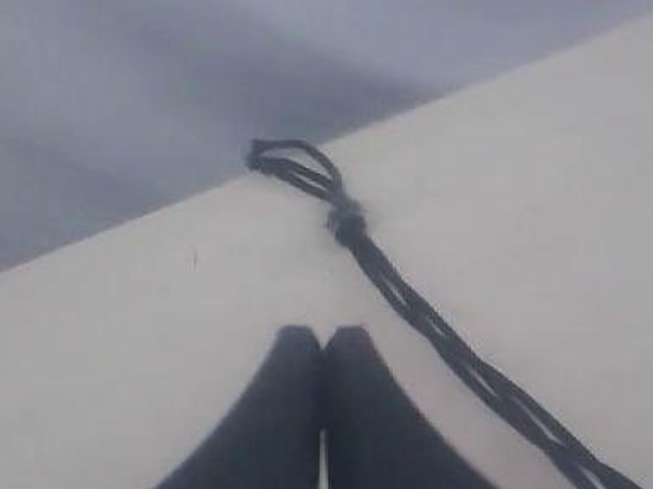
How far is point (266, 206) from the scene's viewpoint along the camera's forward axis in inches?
28.18

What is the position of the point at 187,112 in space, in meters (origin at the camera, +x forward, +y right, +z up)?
(1.025, -0.171, 0.163)

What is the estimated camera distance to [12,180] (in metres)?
0.995

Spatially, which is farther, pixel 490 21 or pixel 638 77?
pixel 490 21

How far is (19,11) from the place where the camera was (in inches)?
34.89

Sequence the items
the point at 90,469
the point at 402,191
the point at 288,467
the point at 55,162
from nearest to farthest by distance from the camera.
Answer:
1. the point at 288,467
2. the point at 90,469
3. the point at 402,191
4. the point at 55,162

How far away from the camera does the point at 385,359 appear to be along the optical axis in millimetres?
552

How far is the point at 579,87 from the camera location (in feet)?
2.461

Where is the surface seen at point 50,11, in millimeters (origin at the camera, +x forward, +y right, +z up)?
(899, -300, 254)

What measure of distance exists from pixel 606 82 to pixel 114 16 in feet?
1.752

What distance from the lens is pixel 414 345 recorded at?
55.9 cm

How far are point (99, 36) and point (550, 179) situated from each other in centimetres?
54.4

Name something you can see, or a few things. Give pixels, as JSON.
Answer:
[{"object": "cord", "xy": [502, 396]}]

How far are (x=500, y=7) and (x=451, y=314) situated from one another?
2.026ft

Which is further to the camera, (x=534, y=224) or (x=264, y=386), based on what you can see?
(x=534, y=224)

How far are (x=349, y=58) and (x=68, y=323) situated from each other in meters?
0.549

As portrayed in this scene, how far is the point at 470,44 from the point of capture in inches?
42.93

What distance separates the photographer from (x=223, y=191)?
2.449 feet
